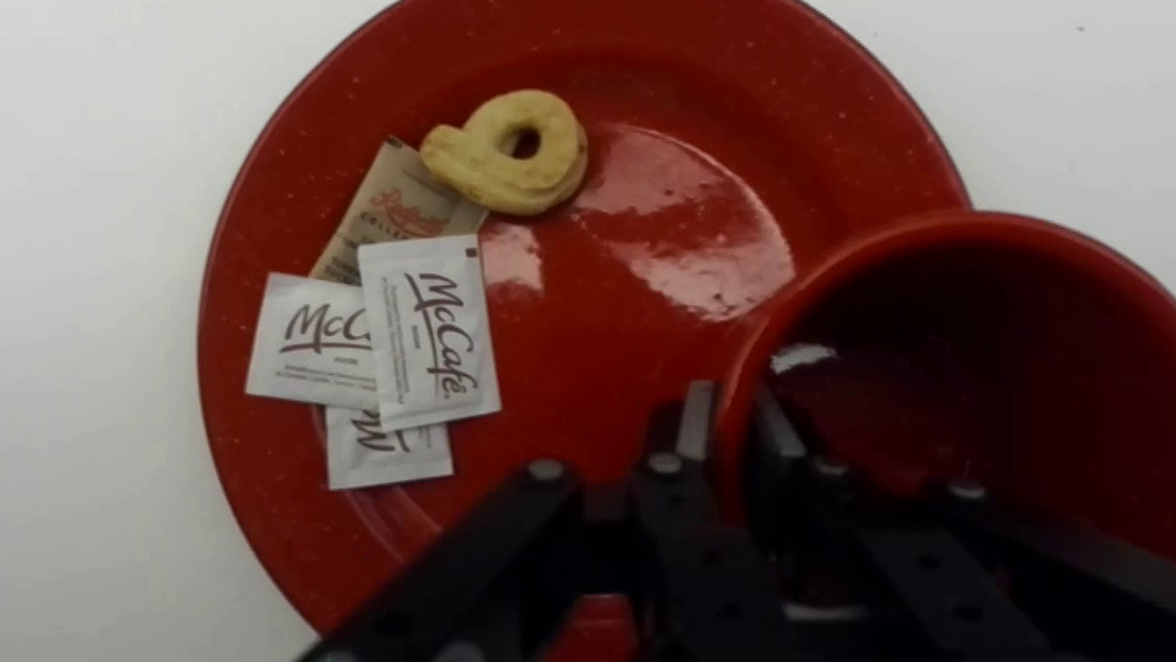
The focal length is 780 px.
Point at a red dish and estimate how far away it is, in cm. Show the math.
Pixel: (767, 149)
Edge pixels: (217, 466), (804, 6)
Size in the image = sqrt((804 - 217)**2 + (466 - 6)**2) = 746 px
Actual size ~ 24.5 cm
Depth = focal length * actual size / size in the image = 780 * 24.5 / 746 = 25.6 cm
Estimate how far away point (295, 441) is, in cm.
26.6
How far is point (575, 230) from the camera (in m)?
0.275
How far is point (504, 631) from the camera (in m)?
0.100
